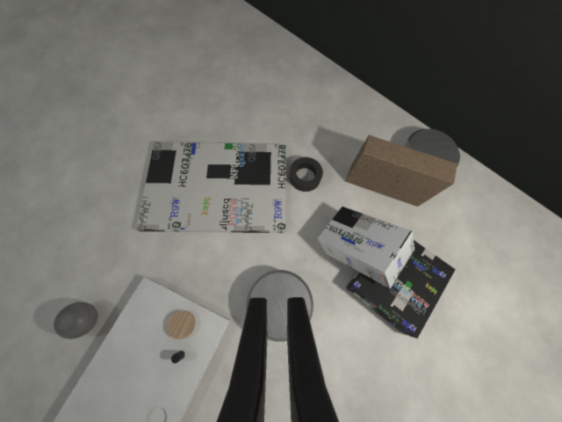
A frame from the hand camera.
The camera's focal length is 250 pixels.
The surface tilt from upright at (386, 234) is 55°.
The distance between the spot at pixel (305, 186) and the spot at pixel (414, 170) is 15 centimetres.
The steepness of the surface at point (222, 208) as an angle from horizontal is 0°.
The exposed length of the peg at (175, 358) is 2 centimetres.
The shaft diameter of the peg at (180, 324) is 3 centimetres.
